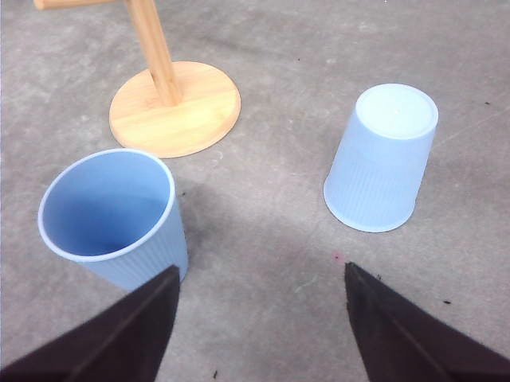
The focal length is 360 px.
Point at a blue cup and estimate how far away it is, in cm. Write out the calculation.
Position in the image: (372, 182)
Edge pixels: (358, 228), (406, 85)
Apparent size = sqrt((406 - 358)^2 + (228 - 85)^2) = 151 px
Physical size: about 12.5 cm
Distance = focal length * physical size / apparent size = 360 * 12.5 / 151 = 29.8 cm
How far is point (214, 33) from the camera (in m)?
0.51
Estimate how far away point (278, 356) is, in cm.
26.8
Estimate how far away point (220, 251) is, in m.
0.32
